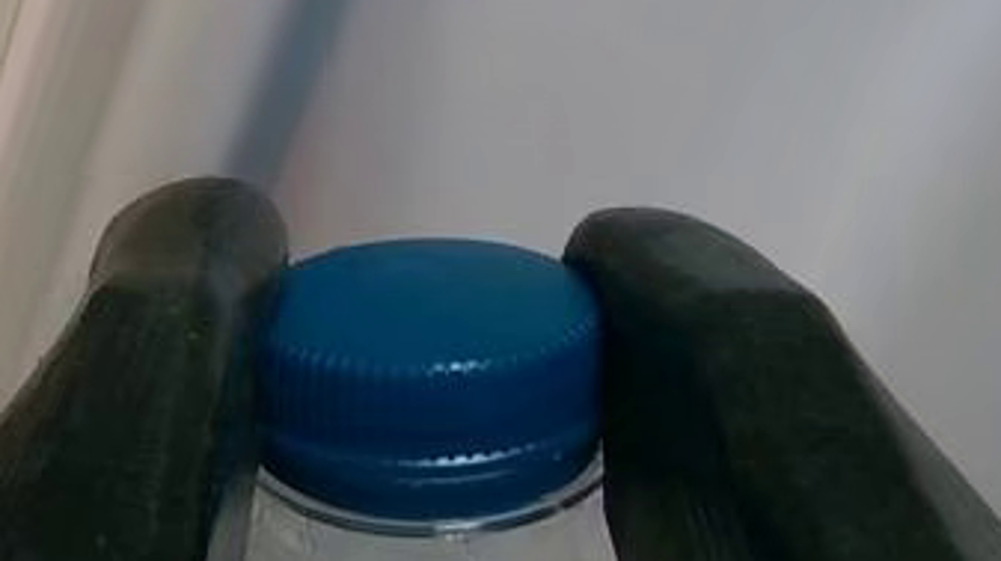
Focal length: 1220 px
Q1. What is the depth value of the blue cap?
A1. About 8 cm from the camera.

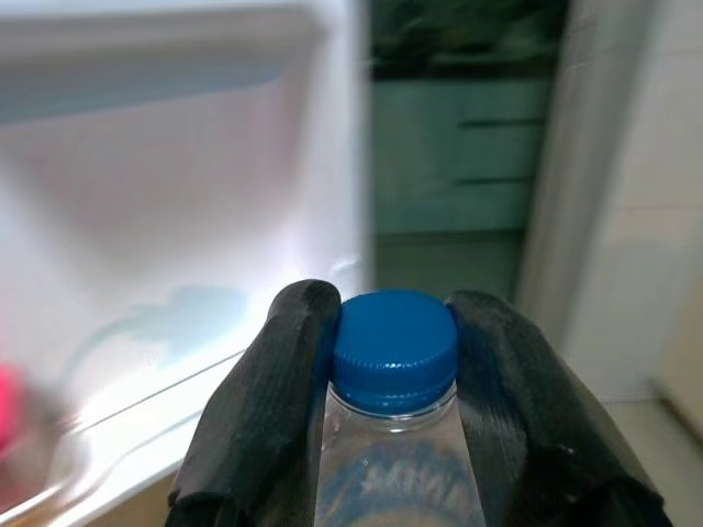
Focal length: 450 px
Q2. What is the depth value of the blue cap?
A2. About 9 cm from the camera.

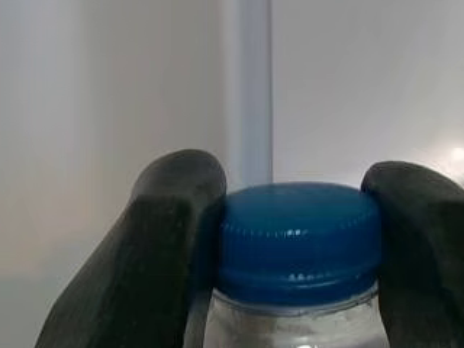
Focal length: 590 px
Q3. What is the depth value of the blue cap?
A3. About 8 cm from the camera.

